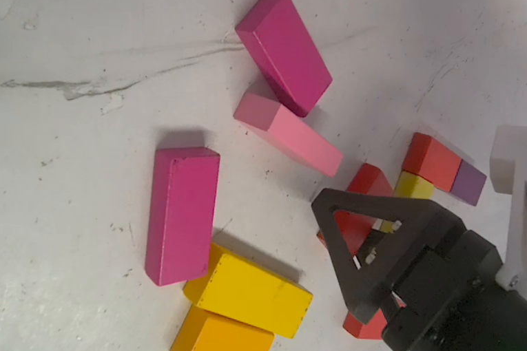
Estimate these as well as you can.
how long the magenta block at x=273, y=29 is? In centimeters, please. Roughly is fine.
6 cm end to end.
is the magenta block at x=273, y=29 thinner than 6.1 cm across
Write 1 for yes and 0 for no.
1
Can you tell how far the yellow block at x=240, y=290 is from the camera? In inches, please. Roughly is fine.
Depth: 10 in.
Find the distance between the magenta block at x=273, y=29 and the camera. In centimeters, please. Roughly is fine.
Its depth is about 23 cm.
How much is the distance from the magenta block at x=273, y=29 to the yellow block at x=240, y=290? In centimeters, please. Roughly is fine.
The distance is about 13 cm.
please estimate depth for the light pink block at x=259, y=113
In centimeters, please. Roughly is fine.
23 cm or so.
